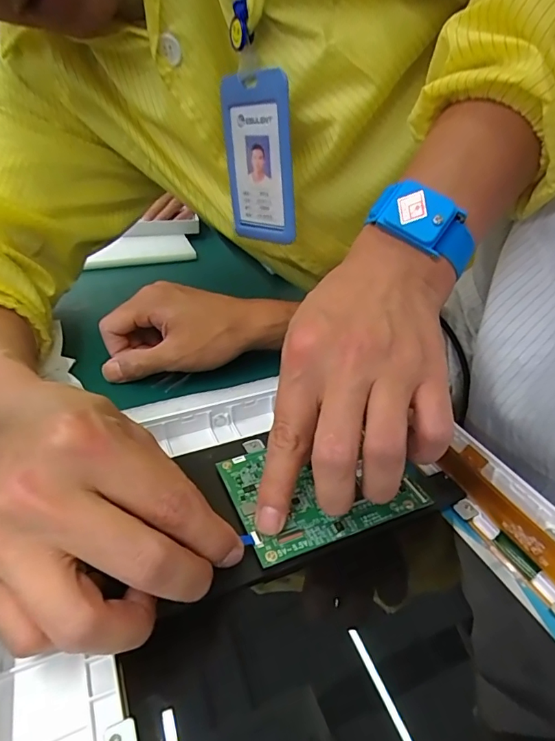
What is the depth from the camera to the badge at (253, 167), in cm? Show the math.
Opposite edges: (257, 69), (267, 241)
True size across the view ≈ 12.2 cm
Apparent size = sqrt((267 - 257)^2 + (241 - 69)^2) = 172 px
Focal length ≈ 470 px
Depth = focal length * true size / apparent size = 470 * 12.2 / 172 = 33.3 cm
